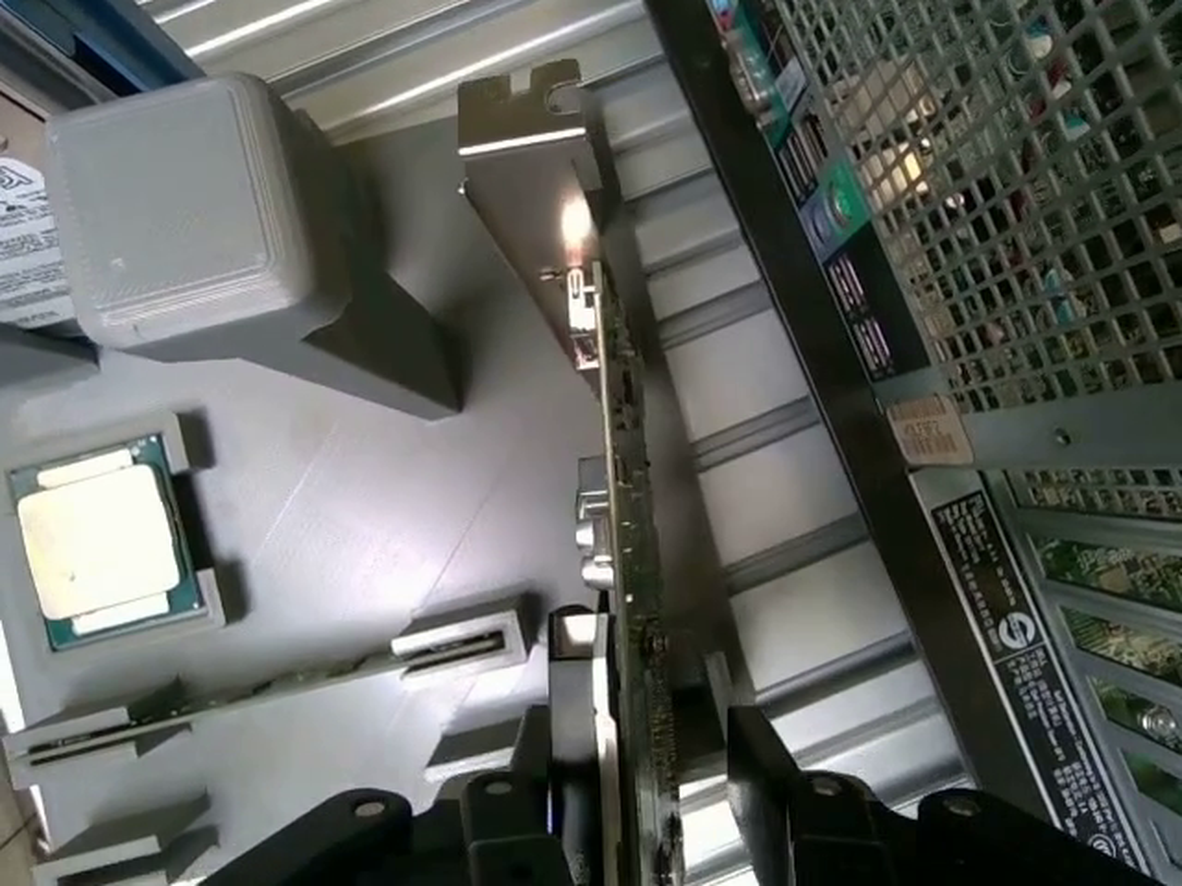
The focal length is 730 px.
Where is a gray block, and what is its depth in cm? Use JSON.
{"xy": [187, 203], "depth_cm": 8.3}
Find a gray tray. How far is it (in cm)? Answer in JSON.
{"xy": [370, 499], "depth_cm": 22.1}
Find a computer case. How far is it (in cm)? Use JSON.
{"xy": [961, 203], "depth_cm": 13.5}
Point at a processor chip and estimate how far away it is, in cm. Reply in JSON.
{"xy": [102, 541], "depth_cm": 20.7}
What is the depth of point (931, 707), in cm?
22.0
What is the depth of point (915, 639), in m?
0.209
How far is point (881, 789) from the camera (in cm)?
22.1
